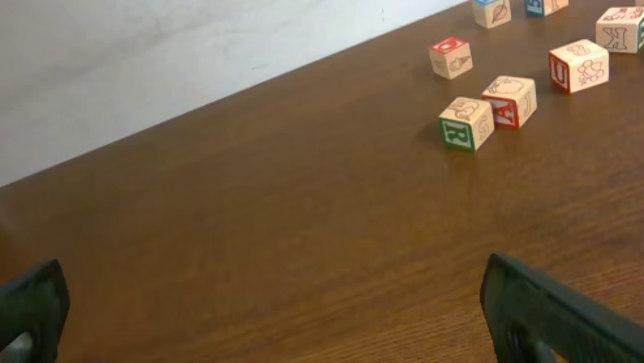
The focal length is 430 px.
The horizontal offset in the image from the tool tip to the pale wooden cube located at [509, 94] is 7.4 inches right.
Along the tool axis, the pale wooden cube located at [509, 94] sits beyond the tool tip by 9.7 inches.
